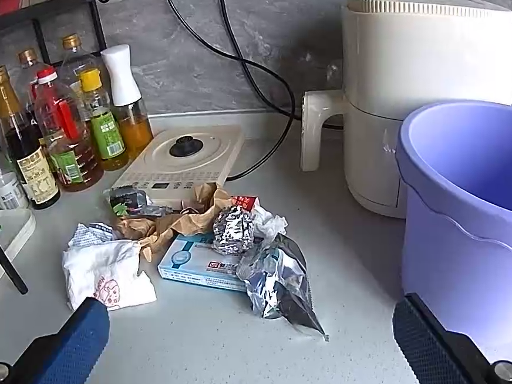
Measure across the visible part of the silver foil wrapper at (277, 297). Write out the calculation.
True size ≈ 5.7 cm
Edges: (253, 308), (309, 284)
Apparent size = √((309 − 253)² + (308 − 284)²) = 61 px
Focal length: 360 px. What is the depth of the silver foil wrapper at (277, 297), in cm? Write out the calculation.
Distance = focal length × true size ÷ apparent size = 360 × 5.7 ÷ 61 = 33.6 cm
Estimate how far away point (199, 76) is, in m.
0.62
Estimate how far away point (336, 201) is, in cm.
46.8
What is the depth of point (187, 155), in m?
0.57
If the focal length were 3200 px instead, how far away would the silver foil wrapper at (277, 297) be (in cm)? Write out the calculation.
Distance = focal length × true size ÷ apparent size = 3200 × 5.7 ÷ 61 = 299.0 cm
